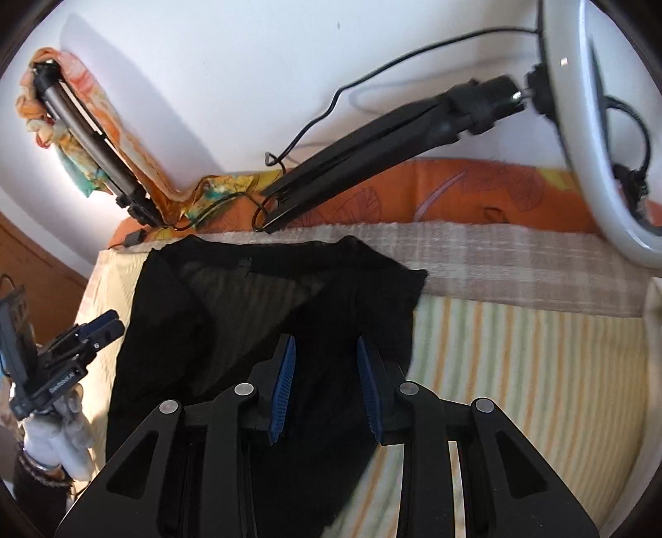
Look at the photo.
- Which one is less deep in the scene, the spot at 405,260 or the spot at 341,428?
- the spot at 341,428
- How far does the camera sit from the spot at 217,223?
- 24.1cm
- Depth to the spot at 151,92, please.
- 15.8cm
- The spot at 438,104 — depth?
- 10.8cm
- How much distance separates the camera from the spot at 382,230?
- 16.6cm
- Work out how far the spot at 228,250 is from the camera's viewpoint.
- 20.5cm
